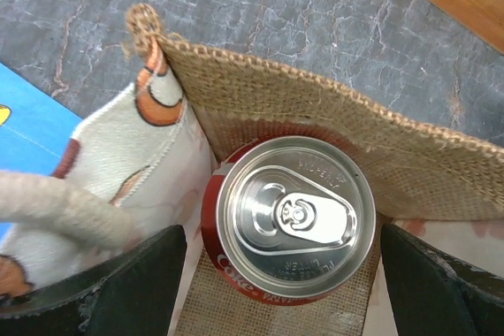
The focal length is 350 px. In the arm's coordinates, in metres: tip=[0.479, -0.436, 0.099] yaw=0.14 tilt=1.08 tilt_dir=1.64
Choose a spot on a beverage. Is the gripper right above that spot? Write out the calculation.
Beverage: pixel (294, 217)
Going straight down, the gripper lands at: (281, 230)
Offset right in the image ≈ 0.000 m
Offset up in the image ≈ 0.001 m
Image right, in the arm's axes = (cos(yaw), sin(yaw)) = (cos(0.14), sin(0.14)) = (0.990, 0.140)
Image up, in the arm's axes = (-sin(yaw), cos(yaw)) = (-0.140, 0.990)
Move = offset right × image right + offset up × image up = 0.000 × (0.990, 0.140) + 0.001 × (-0.140, 0.990) = (0.000, 0.001) m
Target = tip + move = (0.479, -0.436) + (0.000, 0.001) = (0.479, -0.435) m
Distance to move = √(0.000² + 0.001²) = 0.001 m
Lined up (within 0.02 m)? 0.001 < 0.02, so yes
